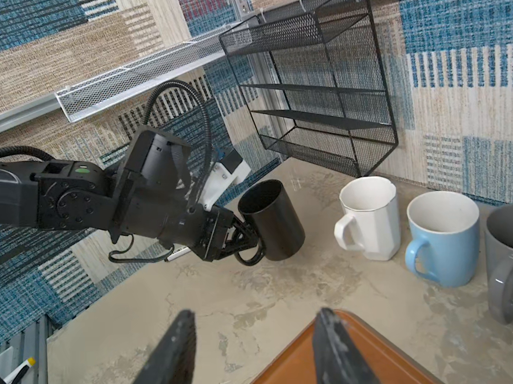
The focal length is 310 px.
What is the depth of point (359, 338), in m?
0.41
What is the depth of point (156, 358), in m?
0.07
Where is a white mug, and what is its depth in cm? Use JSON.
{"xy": [368, 225], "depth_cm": 46.1}
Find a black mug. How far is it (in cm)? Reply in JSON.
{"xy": [273, 218], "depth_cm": 47.1}
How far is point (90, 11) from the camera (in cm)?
65.6
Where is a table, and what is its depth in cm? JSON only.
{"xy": [296, 291], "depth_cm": 51.3}
